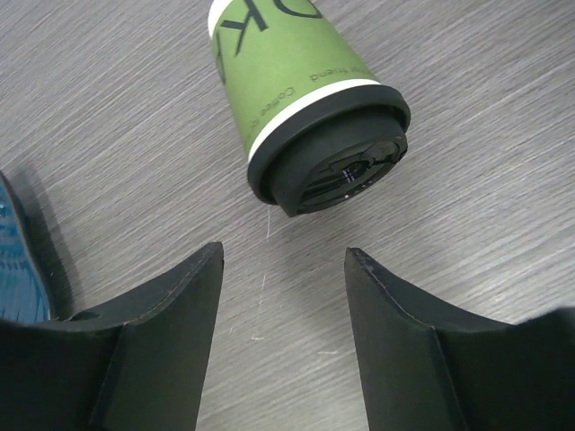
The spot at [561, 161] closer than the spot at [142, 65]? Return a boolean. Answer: true
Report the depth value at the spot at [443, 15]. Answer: I'd estimate 0.219 m.
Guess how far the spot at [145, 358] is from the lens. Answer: About 0.071 m.
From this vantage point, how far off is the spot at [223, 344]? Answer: That's 0.240 m.
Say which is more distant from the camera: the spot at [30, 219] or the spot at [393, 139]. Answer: I think the spot at [30, 219].
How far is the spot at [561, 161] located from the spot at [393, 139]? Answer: Roughly 0.128 m in a straight line.
